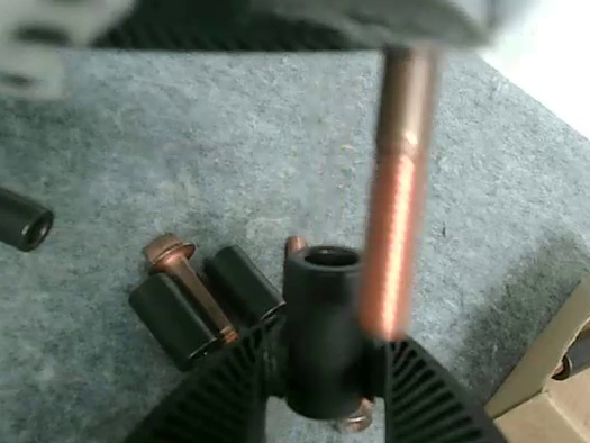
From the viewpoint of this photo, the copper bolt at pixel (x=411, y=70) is 74mm away.
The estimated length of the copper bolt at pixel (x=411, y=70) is 42mm.
